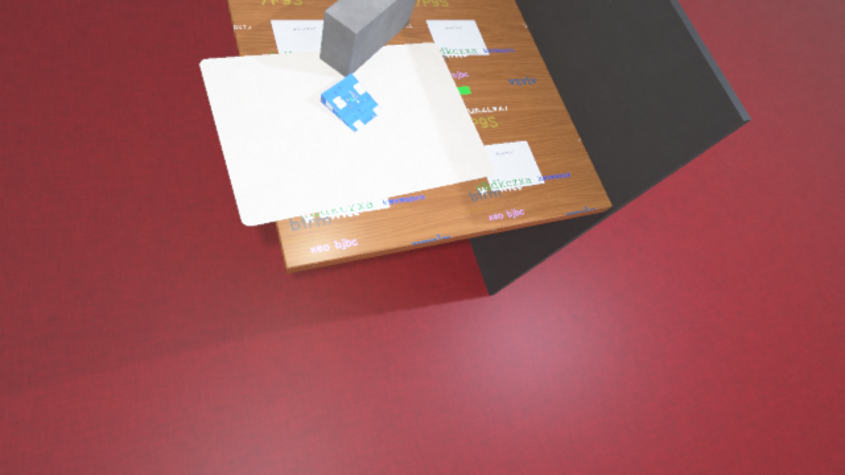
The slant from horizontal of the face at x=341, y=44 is 90 deg.
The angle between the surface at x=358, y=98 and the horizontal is 13 deg.
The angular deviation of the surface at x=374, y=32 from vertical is 0 deg.
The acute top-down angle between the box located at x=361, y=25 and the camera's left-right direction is 57 deg.
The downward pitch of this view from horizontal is 61 deg.
